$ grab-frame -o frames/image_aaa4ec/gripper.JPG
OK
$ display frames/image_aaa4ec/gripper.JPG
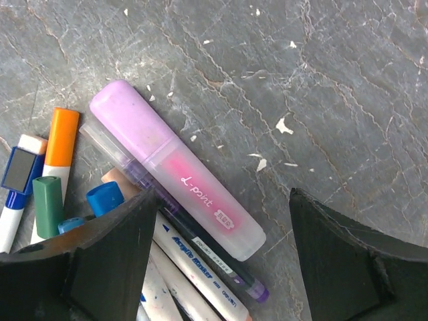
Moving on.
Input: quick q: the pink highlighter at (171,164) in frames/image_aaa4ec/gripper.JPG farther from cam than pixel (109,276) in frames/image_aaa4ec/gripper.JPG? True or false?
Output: True.
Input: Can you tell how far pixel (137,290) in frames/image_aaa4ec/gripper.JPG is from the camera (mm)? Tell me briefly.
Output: Maybe 120 millimeters.
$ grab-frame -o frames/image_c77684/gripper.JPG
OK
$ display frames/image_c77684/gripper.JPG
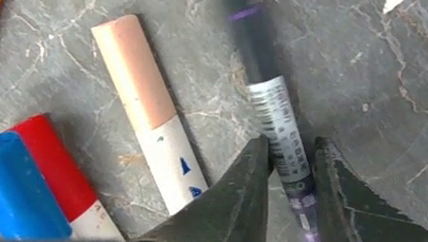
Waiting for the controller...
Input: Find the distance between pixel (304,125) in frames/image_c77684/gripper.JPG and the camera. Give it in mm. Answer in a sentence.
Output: It's 150 millimeters away.
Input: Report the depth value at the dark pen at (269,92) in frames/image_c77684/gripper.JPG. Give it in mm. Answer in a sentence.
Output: It's about 140 millimeters away.
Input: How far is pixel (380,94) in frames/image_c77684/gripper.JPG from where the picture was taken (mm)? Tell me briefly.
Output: About 144 millimeters.
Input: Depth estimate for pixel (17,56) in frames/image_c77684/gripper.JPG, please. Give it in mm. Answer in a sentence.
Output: It's 154 millimeters away.
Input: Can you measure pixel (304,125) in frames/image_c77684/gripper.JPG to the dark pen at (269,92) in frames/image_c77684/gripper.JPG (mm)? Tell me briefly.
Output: 17 millimeters
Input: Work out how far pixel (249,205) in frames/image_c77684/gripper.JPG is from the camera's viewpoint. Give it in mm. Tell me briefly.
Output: 96 millimeters or so.
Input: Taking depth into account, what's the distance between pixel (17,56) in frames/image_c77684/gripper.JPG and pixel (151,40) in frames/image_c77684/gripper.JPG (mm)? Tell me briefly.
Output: Approximately 38 millimeters.
